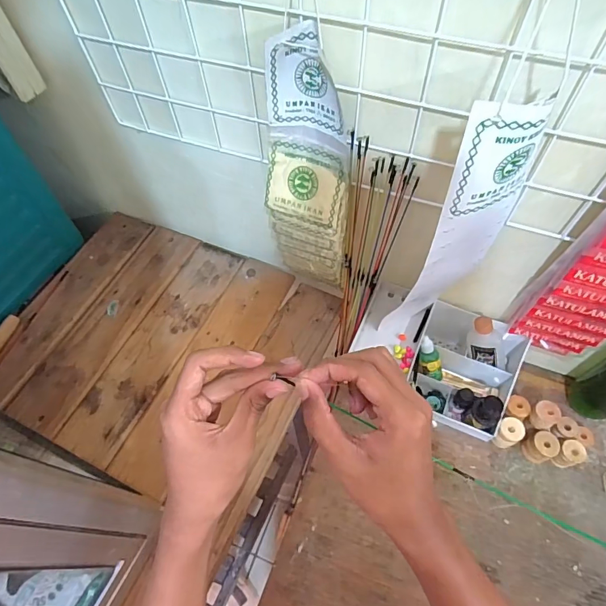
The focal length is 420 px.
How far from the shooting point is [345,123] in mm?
441

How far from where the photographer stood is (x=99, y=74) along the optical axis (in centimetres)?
52.1

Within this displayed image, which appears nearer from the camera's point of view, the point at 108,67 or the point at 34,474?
the point at 34,474

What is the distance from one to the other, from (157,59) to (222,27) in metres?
0.105

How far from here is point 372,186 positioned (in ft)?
1.612

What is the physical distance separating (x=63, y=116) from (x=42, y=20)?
0.147 m

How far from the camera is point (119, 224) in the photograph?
751 millimetres

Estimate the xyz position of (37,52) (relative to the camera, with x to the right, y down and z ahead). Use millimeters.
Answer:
(-338, -318, 539)

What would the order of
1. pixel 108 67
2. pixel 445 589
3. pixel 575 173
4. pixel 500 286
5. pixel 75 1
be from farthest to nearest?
pixel 500 286
pixel 108 67
pixel 75 1
pixel 575 173
pixel 445 589

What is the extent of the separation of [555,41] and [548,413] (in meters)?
0.457

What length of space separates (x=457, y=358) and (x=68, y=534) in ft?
1.833

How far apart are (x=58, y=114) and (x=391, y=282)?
0.555 meters

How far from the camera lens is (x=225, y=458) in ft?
0.951

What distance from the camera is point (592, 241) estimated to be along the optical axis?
0.414 metres

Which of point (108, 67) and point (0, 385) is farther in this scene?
point (0, 385)

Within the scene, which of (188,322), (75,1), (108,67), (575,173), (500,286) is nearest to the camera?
(575,173)

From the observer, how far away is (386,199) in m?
0.498

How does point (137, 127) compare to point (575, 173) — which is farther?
point (137, 127)

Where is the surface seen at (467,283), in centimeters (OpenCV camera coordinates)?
(22.6, -2.7, 58.5)

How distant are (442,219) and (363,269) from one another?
0.217 m

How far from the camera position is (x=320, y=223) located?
50.5 cm

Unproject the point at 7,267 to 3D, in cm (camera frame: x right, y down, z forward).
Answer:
(-43.6, -5.2, 62.7)

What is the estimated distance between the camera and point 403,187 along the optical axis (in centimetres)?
47.5
